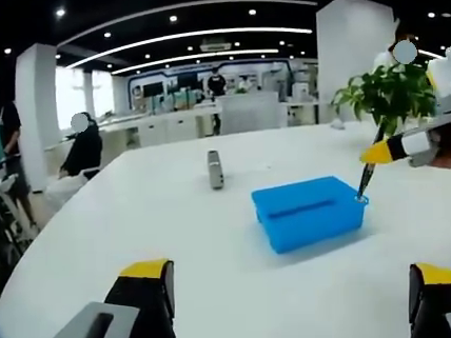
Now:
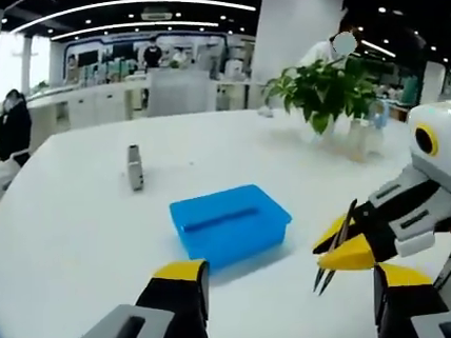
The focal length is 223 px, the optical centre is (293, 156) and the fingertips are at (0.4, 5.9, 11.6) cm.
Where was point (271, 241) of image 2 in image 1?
[350, 225]
